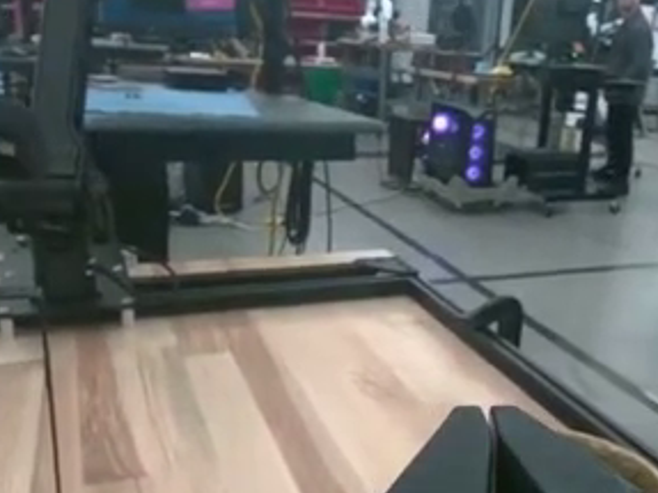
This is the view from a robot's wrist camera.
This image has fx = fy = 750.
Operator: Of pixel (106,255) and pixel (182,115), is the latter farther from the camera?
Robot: Yes
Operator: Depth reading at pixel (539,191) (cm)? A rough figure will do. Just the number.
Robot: 532
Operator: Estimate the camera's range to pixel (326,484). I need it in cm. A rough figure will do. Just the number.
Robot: 50
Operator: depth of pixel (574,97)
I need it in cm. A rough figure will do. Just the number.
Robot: 553
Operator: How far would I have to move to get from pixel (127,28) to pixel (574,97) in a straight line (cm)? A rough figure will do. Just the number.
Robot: 484
